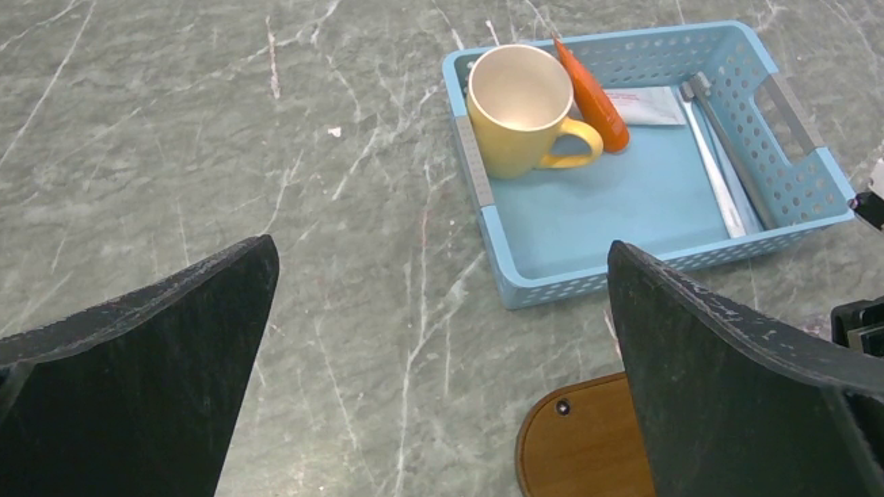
I want to know the distance between the gripper fingertips and the yellow mug. Give it in meters. Tell me briefly. The yellow mug lies roughly 0.327 m from the fingertips.
I want to know the distance between the gripper fingertips and the orange tube. Give it in meters. Tell me briefly. The orange tube lies roughly 0.344 m from the fingertips.
